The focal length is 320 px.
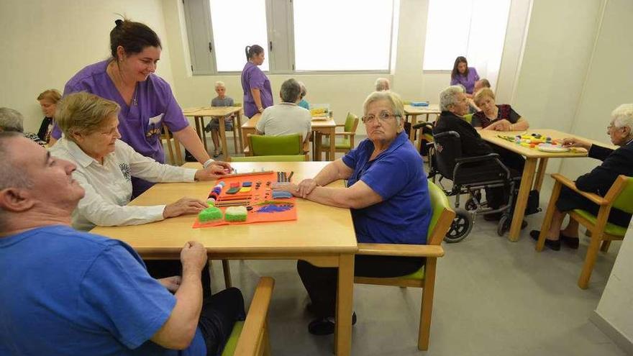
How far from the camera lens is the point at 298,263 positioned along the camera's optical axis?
163 centimetres

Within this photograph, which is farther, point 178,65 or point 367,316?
point 178,65

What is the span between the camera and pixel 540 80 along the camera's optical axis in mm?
3721

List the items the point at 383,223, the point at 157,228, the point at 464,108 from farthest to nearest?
the point at 464,108 > the point at 383,223 > the point at 157,228

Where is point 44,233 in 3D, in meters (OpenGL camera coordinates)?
(-0.53, -0.11, -0.63)

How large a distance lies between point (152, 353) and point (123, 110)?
1288mm

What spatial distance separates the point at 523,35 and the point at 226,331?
14.3 feet

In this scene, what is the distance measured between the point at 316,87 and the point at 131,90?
4.85 metres

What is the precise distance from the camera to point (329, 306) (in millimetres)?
1595

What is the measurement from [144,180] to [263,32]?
16.8ft

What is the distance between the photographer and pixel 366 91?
6.22m

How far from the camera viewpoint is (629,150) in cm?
186

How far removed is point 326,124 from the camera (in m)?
3.64

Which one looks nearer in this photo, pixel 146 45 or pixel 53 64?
pixel 146 45

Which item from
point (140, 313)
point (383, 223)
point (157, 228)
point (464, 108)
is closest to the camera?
point (140, 313)

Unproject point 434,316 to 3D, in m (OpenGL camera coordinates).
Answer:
(0.66, -0.77, -1.77)

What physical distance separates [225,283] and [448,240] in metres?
1.68

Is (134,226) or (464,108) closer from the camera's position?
(134,226)

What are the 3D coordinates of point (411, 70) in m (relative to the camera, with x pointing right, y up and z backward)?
(1.78, 2.03, -6.02)

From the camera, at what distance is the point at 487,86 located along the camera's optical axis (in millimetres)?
4258

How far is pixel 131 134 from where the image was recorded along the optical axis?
1.67m

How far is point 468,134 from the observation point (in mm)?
2504

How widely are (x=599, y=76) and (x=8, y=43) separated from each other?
5967 mm
